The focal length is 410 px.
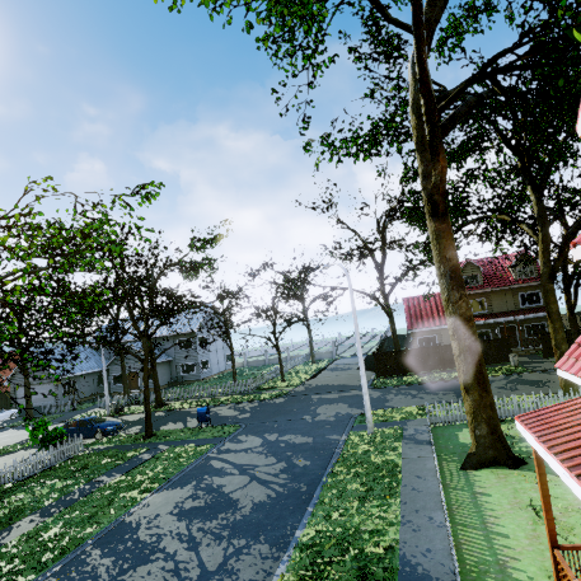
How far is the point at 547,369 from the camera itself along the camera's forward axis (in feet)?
91.2

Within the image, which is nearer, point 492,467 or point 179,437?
point 492,467

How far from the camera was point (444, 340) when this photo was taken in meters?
39.3

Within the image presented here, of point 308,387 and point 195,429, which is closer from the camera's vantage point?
point 195,429

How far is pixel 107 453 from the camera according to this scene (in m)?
23.6

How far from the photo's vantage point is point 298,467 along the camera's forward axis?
16.8m

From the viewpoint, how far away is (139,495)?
16657 mm

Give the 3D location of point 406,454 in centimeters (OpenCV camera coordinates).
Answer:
(465, 649, 1575)

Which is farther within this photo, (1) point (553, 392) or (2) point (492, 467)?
(1) point (553, 392)

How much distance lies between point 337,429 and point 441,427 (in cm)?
554

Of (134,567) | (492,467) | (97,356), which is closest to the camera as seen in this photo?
(134,567)

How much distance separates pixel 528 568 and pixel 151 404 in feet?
119

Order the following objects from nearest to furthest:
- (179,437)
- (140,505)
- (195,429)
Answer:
(140,505) < (179,437) < (195,429)

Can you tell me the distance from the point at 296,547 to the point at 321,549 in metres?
0.73

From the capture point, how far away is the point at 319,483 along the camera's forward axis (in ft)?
48.7

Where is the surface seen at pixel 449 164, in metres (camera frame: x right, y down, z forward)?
(10.67, -8.35, 25.99)

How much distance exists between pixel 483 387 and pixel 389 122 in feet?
50.7

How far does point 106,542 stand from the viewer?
13296 millimetres

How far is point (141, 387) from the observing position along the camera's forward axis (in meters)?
49.2

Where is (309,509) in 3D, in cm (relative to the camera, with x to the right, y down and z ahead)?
(69, 695, 1299)

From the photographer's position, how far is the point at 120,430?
2870 cm

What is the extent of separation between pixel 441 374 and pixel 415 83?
22.9 meters

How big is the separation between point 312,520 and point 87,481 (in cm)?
1201
